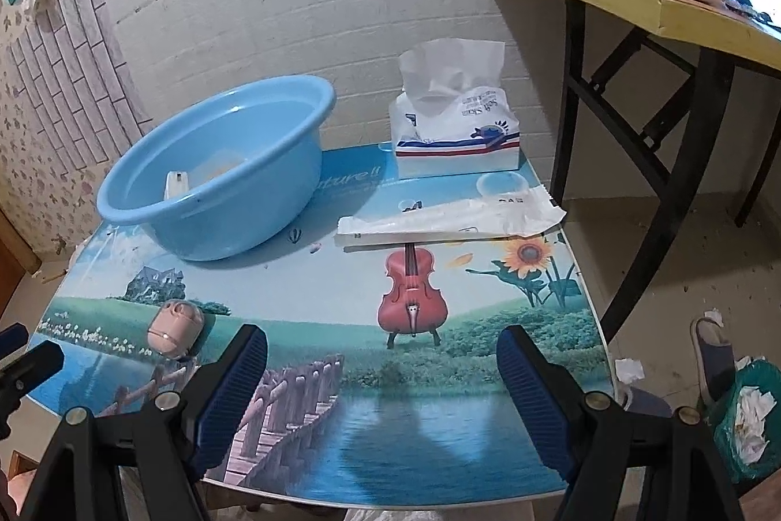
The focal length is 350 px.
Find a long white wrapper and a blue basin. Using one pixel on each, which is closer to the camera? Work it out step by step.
Long white wrapper: pixel (450, 223), depth: about 26.7 cm
Blue basin: pixel (219, 177), depth: about 21.2 cm
Depths: 21.2 < 26.7
Closer to the camera: blue basin
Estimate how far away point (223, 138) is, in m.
0.40
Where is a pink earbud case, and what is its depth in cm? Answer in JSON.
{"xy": [174, 321], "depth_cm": 22.1}
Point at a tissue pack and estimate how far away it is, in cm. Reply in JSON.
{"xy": [455, 124], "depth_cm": 31.9}
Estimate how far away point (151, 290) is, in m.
0.29
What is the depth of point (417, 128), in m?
0.32
